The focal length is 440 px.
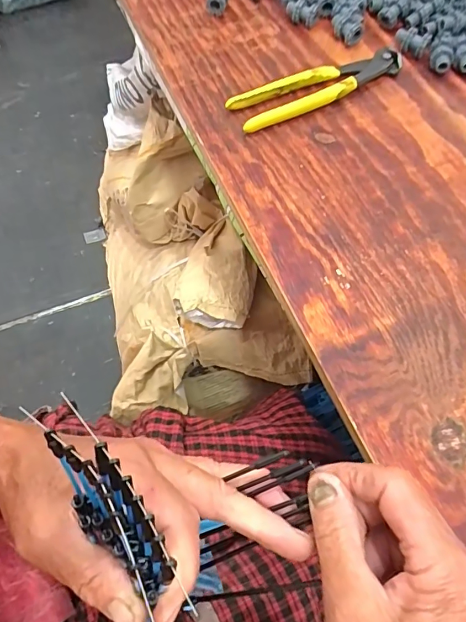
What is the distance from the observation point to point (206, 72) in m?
0.488

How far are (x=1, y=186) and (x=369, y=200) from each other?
4.633 feet

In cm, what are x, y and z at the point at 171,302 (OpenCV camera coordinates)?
(-11.7, -1.6, 82.8)

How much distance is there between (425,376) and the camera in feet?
1.073

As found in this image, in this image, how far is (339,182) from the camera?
41.9 cm

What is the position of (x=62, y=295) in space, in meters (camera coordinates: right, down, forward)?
(-0.497, -0.046, 1.267)

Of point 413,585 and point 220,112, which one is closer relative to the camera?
point 413,585

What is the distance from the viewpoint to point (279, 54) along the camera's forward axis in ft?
1.684

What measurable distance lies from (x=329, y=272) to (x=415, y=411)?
0.128m

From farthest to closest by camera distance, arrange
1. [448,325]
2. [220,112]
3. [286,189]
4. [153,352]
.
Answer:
[153,352], [220,112], [286,189], [448,325]

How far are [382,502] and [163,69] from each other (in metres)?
0.494

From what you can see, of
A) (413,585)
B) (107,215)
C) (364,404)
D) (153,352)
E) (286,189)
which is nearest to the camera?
(413,585)

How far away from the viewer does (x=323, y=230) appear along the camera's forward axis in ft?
1.282

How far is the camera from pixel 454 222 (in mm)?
401

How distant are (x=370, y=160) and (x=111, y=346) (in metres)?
0.947

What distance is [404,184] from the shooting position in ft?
1.384

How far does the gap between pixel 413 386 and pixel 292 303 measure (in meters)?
0.110

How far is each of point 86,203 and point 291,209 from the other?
3.657ft

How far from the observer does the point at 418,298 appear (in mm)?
360

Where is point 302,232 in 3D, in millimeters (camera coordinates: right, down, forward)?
(62, -69, 388)

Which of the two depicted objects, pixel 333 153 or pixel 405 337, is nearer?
pixel 405 337

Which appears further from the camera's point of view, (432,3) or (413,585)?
(432,3)

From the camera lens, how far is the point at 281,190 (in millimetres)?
411
